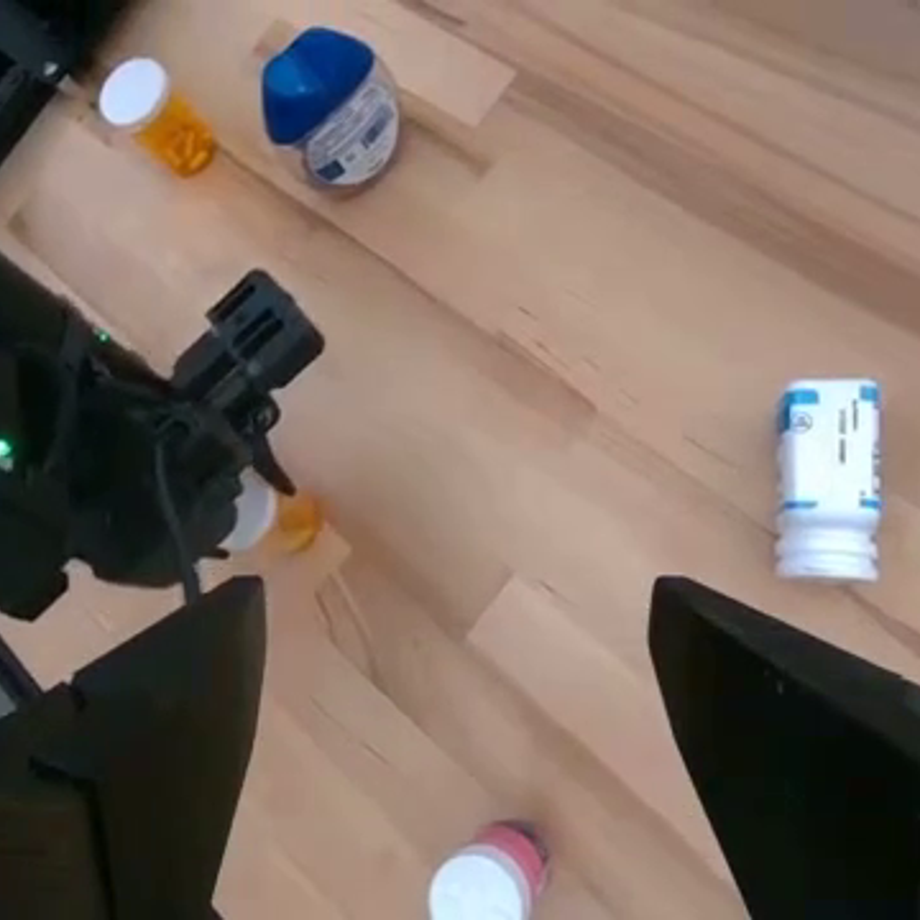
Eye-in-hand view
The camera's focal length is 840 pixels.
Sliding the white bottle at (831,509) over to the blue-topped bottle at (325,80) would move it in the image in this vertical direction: up.
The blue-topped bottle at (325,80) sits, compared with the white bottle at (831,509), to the left in the photo.
